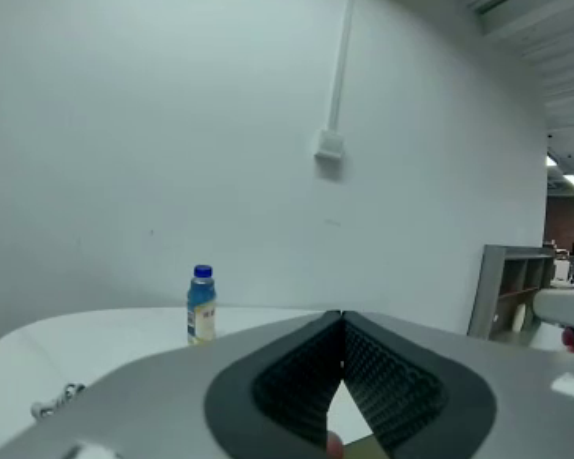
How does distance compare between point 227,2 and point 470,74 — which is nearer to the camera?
point 227,2

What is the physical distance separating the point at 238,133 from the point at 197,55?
0.302 metres

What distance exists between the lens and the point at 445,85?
872mm

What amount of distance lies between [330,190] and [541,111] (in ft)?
6.925

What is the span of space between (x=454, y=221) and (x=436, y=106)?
22.83 inches

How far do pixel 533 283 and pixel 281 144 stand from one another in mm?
1904

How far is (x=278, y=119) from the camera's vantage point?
0.751 metres

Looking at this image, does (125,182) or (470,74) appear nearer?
(125,182)

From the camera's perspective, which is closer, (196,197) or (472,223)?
(196,197)

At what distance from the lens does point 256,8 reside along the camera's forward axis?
0.664 meters

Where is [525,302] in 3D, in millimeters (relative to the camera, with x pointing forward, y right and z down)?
(1218, 1723, 621)

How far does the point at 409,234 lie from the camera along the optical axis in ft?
3.048

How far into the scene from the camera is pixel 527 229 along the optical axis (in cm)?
118.7

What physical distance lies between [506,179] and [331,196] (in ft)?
4.015

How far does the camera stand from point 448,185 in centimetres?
94.8

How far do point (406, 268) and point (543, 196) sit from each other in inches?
62.15

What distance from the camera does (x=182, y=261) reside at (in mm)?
759

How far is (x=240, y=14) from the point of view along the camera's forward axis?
65.8 cm

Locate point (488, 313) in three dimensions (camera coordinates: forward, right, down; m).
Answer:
(1.026, 1.092, 0.516)

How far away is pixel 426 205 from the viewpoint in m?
0.933

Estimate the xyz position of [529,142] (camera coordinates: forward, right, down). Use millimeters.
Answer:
(1095, 1723, -592)
